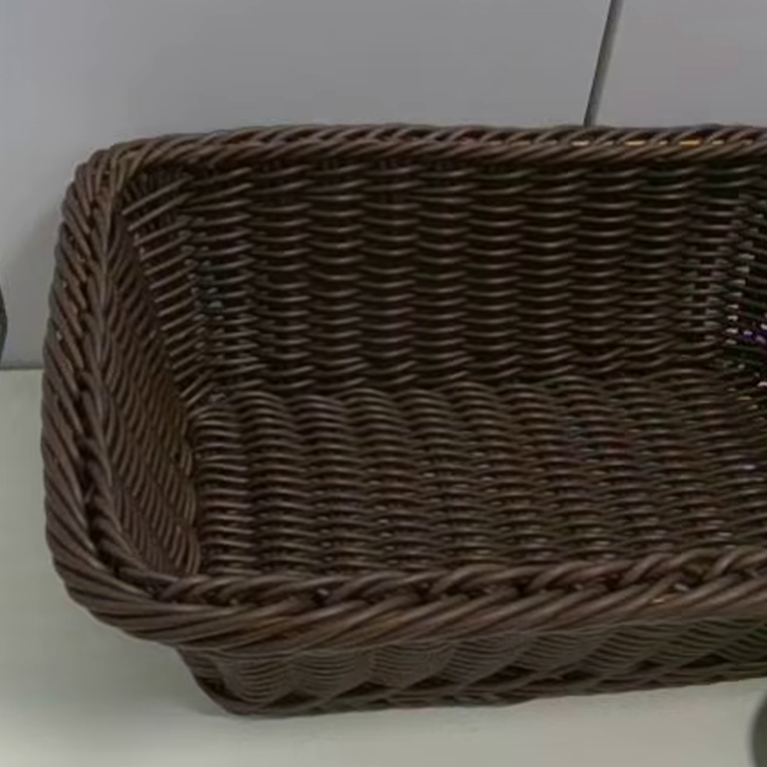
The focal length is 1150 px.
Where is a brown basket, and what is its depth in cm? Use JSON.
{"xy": [474, 453], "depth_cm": 42.0}
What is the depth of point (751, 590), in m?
0.276
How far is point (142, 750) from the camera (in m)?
0.337
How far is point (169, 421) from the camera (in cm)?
40.3
